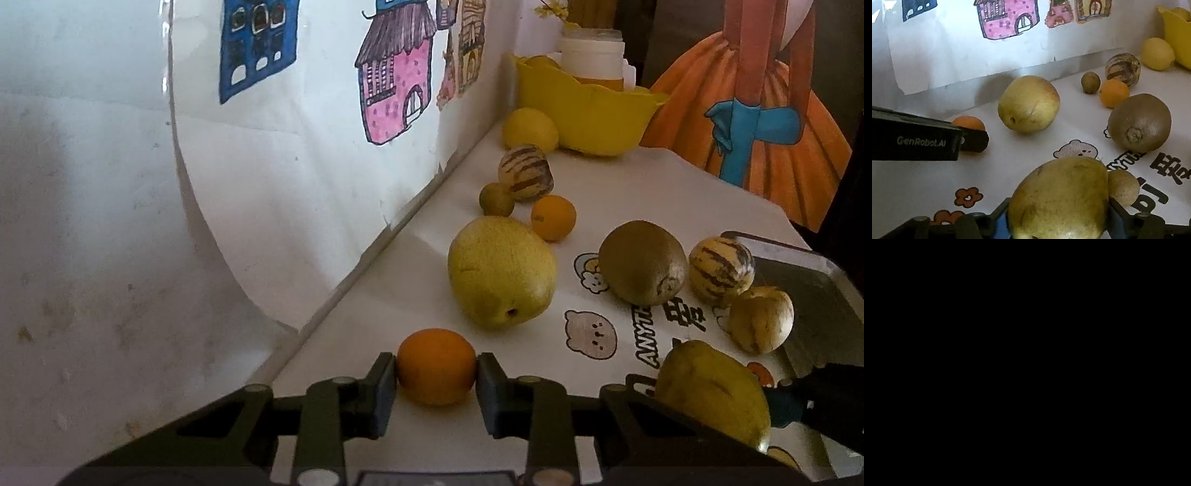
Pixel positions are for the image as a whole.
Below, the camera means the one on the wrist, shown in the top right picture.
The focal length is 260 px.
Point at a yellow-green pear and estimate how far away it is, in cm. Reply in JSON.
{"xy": [1059, 207], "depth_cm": 10.7}
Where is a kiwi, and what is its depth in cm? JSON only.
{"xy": [1140, 122], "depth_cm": 20.1}
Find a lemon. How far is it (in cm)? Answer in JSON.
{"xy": [1157, 53], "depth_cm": 38.9}
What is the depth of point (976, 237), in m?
0.076
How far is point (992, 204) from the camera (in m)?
0.177
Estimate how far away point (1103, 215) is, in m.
0.115
